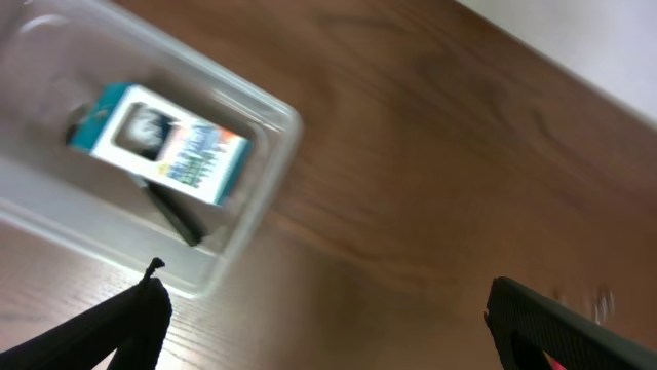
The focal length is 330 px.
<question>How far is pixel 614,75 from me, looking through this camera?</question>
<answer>Approximately 43.8 centimetres.</answer>
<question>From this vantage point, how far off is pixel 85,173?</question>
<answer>Approximately 35.2 centimetres.</answer>
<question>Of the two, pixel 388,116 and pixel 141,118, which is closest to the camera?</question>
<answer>Pixel 141,118.</answer>
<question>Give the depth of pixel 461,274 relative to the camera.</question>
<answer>Approximately 42.4 centimetres.</answer>
